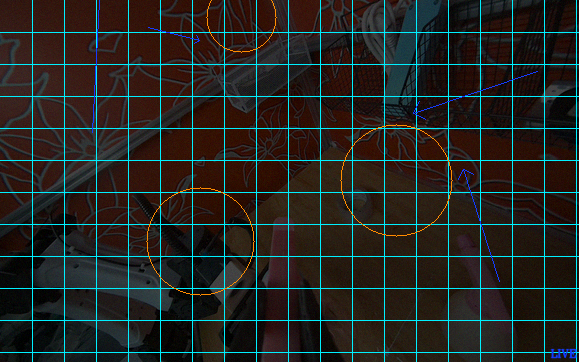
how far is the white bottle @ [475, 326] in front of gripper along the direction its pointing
Approx. 91 mm

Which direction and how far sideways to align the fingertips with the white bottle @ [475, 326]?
244 mm to the right

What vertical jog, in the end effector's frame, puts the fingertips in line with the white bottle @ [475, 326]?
187 mm down

